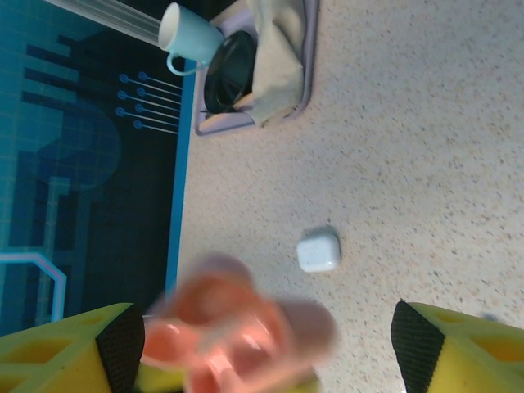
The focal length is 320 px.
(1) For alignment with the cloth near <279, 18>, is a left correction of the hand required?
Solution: No.
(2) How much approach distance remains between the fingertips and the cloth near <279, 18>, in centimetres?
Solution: 42.6 centimetres.
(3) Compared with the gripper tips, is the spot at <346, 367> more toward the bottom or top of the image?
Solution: Bottom.
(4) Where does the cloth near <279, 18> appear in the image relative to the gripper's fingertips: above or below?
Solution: Above.
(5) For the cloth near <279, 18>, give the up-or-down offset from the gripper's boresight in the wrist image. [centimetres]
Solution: 10.2 centimetres up.
